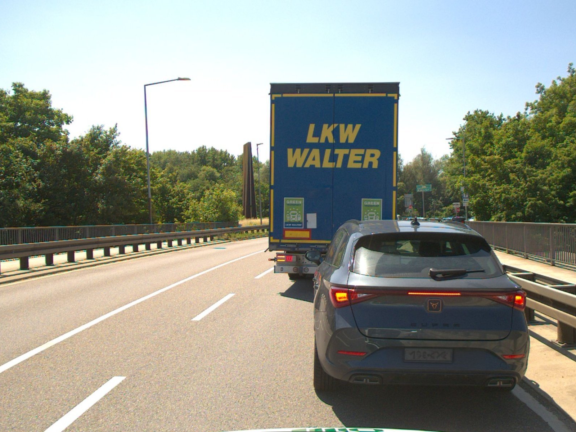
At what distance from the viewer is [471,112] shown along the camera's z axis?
7027 cm

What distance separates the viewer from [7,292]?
38.5 ft

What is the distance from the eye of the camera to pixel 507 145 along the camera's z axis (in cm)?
4946

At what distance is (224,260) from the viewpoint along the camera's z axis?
20.4 m

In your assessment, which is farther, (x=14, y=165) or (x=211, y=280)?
(x=14, y=165)

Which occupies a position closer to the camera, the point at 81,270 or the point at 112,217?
the point at 81,270

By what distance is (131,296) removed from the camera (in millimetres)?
11117

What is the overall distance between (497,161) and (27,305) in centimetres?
4341

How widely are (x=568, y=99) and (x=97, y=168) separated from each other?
167 feet

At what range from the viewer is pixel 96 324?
8.16 meters

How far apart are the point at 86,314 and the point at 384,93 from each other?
663 cm

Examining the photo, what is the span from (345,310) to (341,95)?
7857mm

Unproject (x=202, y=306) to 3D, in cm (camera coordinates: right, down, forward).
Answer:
(-142, 144, 974)

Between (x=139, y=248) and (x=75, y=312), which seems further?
(x=139, y=248)

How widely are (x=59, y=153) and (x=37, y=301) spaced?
70.5 feet

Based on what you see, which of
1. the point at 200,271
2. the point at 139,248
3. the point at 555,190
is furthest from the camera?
the point at 555,190

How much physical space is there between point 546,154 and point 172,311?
1773 inches

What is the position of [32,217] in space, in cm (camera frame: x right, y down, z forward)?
(-1361, 6, 3145)

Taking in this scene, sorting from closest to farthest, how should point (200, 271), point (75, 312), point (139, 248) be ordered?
point (75, 312)
point (200, 271)
point (139, 248)

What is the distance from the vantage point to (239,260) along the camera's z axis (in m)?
20.2

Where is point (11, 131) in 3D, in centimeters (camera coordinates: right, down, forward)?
(-1604, -466, 3426)

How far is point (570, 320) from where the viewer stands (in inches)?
218

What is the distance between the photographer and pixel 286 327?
8.03 meters
